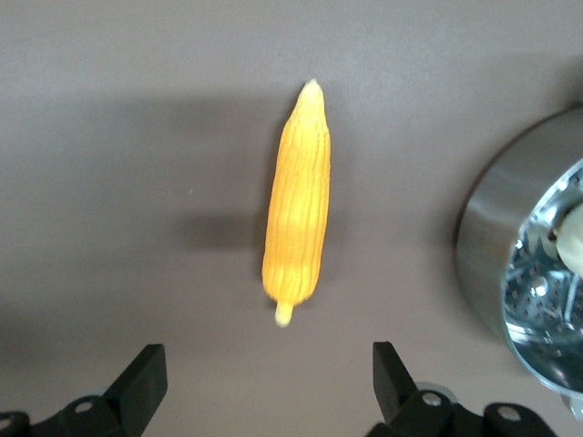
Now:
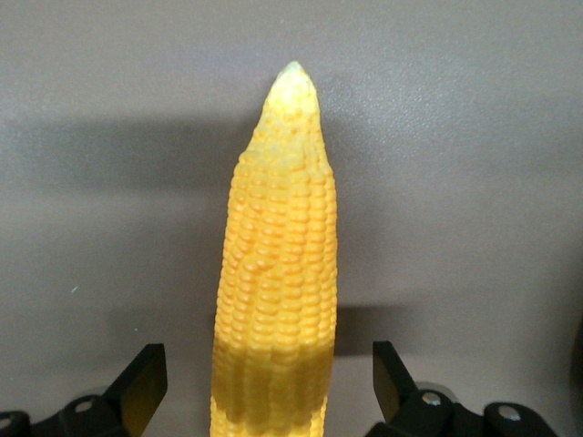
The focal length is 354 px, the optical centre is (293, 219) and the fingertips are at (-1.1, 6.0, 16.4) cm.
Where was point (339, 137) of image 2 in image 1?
[333, 114]
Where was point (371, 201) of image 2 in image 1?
[348, 147]
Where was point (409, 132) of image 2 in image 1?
[369, 112]
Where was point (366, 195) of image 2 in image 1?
[346, 144]
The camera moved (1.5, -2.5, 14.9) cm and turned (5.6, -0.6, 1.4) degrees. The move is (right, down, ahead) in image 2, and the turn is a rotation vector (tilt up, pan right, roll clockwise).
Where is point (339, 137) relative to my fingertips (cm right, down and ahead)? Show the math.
Same point in image 1: (333, 114)
Lens distortion: small, but there's too little parallax to triangulate reliably
Estimated depth ≈ 14.5 cm
Right of the camera = (x - centre x) · depth / focal length = (339 - 293) · 14.5 / 354 = 1.9 cm
Down from the camera = (y - centre y) · depth / focal length = (137 - 219) · 14.5 / 354 = -3.4 cm
From the fingertips = (right, down, depth) - fingertips = (1.9, -3.4, 14.5) - (-1.1, 6.0, 16.4) = (3.0, -9.4, -1.9) cm
If I closed now, would that point be between the fingertips? no
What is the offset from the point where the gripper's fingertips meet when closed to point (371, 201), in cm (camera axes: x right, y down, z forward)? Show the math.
Same point in image 1: (348, 147)
Lens distortion: small, but there's too little parallax to triangulate reliably
Estimated depth ≈ 15.2 cm
Right of the camera = (x - centre x) · depth / focal length = (371 - 293) · 15.2 / 354 = 3.3 cm
Down from the camera = (y - centre y) · depth / focal length = (201 - 219) · 15.2 / 354 = -0.8 cm
From the fingertips = (right, down, depth) - fingertips = (3.3, -0.8, 15.2) - (-1.1, 6.0, 16.4) = (4.4, -6.8, -1.2) cm
If I closed now, would that point be between the fingertips? no
